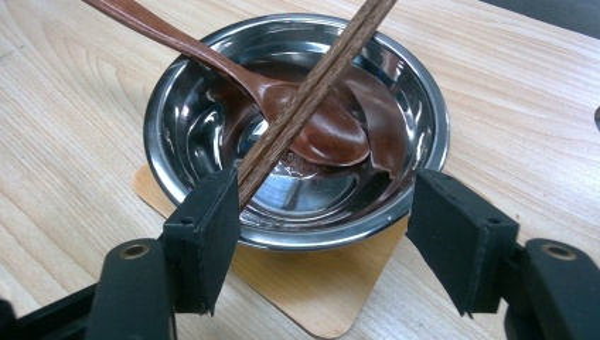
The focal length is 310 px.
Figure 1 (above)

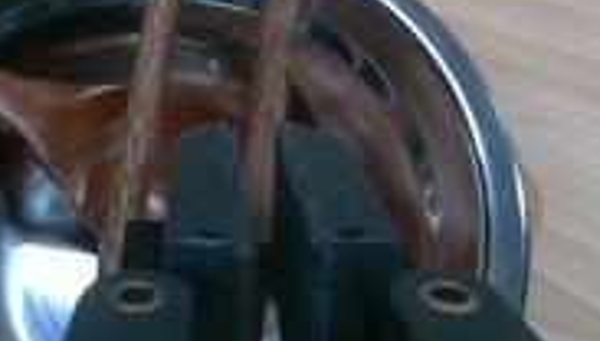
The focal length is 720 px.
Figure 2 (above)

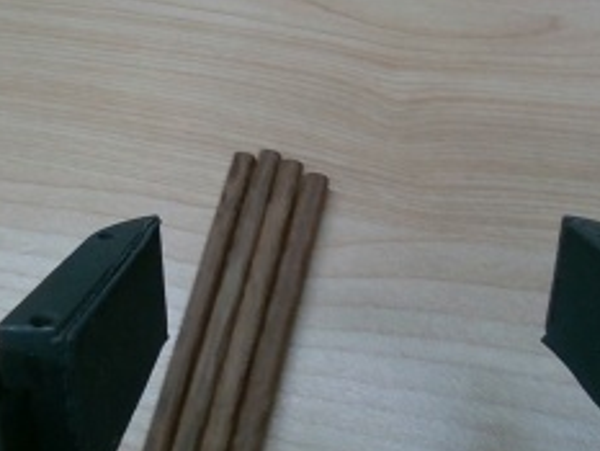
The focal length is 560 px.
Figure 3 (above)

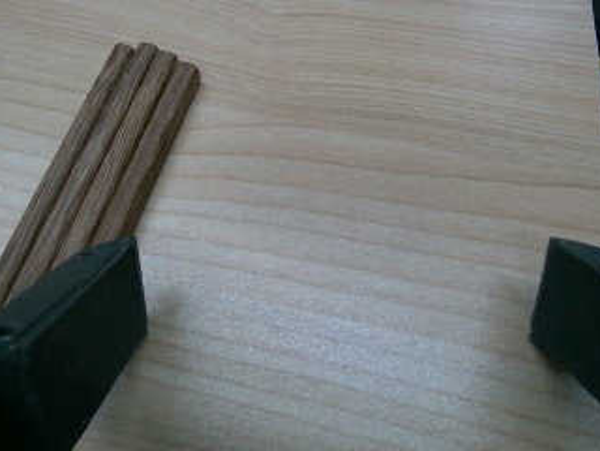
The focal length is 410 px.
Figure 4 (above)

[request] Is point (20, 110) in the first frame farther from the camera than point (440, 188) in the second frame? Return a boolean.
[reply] True
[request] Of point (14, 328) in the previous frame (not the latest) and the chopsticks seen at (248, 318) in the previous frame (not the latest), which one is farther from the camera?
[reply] chopsticks seen at (248, 318) in the previous frame (not the latest)
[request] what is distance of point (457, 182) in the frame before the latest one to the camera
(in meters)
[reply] 0.16
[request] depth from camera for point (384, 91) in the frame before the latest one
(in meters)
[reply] 0.18
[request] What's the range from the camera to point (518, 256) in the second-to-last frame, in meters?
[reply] 0.15
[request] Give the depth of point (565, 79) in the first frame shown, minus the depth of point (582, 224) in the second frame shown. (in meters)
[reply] 0.04
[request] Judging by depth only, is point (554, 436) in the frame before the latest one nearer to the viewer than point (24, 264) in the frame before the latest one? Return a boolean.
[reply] True
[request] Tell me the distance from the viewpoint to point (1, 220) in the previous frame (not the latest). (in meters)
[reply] 0.18
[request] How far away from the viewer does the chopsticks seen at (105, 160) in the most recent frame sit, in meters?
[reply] 0.11
